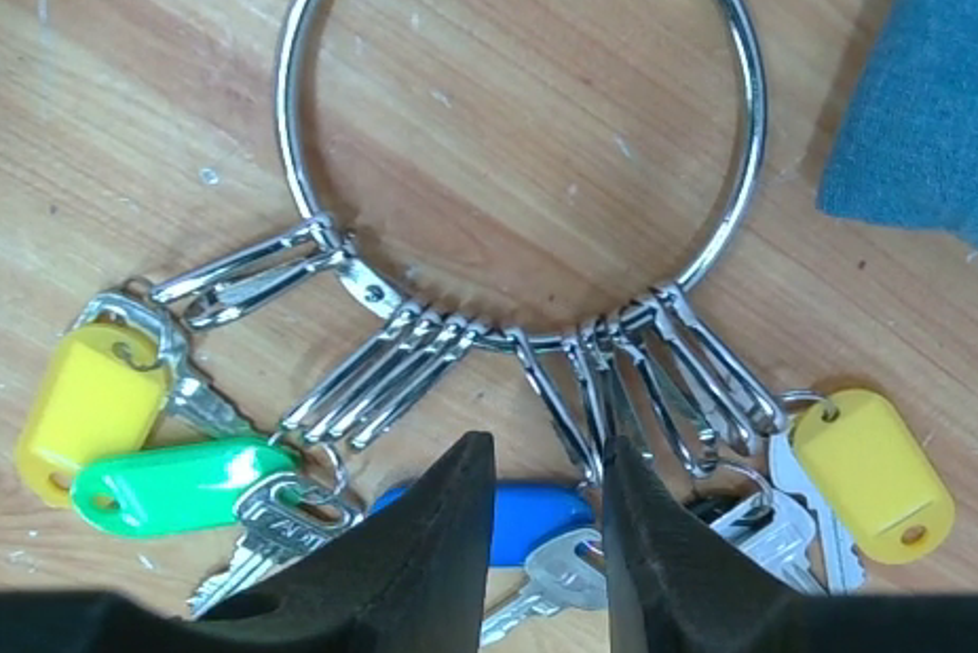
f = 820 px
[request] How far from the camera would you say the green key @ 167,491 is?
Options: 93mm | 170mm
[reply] 170mm
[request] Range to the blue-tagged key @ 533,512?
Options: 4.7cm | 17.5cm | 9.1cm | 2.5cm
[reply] 17.5cm
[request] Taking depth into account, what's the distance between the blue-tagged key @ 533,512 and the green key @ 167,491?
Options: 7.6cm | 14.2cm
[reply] 7.6cm
